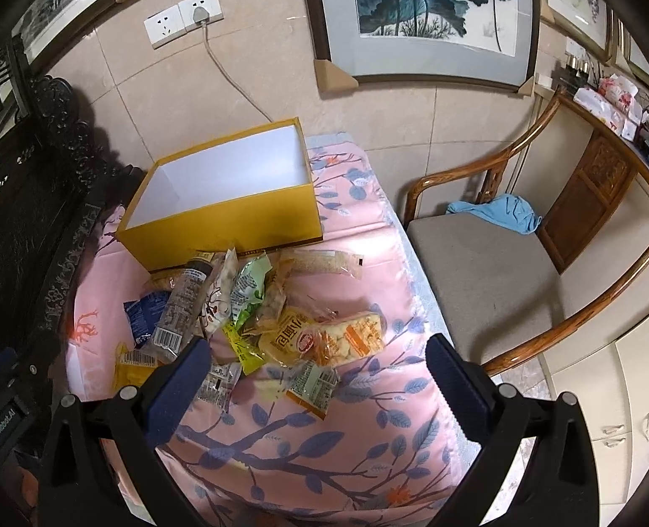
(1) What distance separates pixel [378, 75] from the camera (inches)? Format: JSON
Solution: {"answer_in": 18.7}
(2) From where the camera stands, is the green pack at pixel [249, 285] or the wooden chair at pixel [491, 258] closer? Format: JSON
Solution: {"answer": "green pack"}
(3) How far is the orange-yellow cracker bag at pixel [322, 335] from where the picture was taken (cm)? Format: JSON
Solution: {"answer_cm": 24.0}
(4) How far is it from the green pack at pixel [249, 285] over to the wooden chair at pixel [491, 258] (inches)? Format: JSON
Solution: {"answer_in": 25.5}
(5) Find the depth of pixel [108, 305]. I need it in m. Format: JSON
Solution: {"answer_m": 0.367}
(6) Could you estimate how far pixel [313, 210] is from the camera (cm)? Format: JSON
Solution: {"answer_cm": 33.9}
